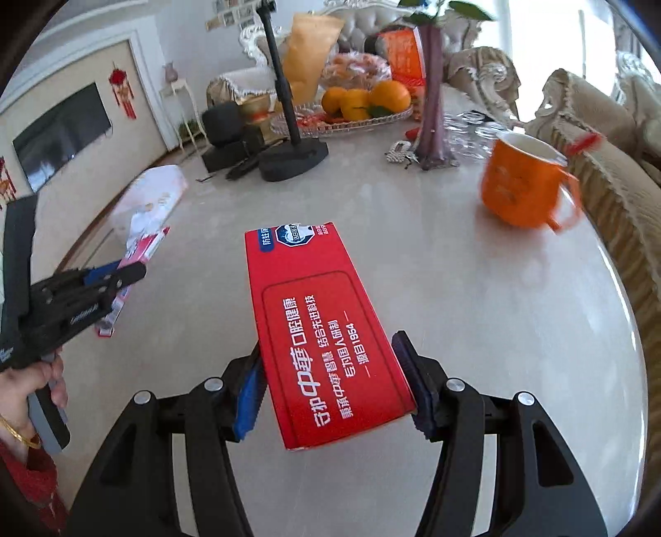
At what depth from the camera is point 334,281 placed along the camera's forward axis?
0.116 metres

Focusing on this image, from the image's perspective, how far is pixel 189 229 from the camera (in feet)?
0.975

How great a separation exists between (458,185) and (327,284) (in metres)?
0.245

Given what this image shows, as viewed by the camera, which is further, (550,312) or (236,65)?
(236,65)

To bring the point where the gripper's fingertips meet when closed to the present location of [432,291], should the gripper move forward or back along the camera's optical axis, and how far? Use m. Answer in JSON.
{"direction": "forward", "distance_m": 0.050}

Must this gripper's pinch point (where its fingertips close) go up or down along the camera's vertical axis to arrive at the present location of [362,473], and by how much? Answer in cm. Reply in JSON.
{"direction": "down", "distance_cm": 7.5}

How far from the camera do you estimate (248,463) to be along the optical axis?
114 mm

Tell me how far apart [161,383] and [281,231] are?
16.1 cm

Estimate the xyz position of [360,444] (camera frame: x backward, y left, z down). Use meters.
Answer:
(-0.118, -0.015, 0.098)

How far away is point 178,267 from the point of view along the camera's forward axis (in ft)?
0.813

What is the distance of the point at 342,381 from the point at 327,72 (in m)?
0.691

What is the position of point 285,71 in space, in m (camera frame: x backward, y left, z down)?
(-0.412, 0.107, -0.429)

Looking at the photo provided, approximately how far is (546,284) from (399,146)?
28.0 centimetres

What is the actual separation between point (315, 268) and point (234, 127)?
414mm

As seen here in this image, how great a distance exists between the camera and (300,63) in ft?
1.328

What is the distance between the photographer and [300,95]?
0.488 m

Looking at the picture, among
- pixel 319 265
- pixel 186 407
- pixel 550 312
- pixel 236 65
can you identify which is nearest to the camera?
pixel 186 407

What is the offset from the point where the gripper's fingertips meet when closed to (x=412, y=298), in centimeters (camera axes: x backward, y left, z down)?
(-5.0, -5.6, -1.7)

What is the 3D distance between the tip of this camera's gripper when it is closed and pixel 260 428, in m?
0.078

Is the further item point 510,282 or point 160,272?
point 160,272

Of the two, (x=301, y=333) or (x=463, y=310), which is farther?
(x=463, y=310)

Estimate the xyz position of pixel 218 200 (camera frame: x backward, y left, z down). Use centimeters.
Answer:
(-33.5, 17.2, -10.3)

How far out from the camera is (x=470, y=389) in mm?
73

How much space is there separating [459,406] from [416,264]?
0.145 metres

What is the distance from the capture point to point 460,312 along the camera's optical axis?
6.46 inches

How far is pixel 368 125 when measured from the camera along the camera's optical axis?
1.201 ft

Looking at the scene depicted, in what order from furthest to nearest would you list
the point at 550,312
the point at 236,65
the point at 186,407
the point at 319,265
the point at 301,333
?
1. the point at 236,65
2. the point at 550,312
3. the point at 319,265
4. the point at 301,333
5. the point at 186,407
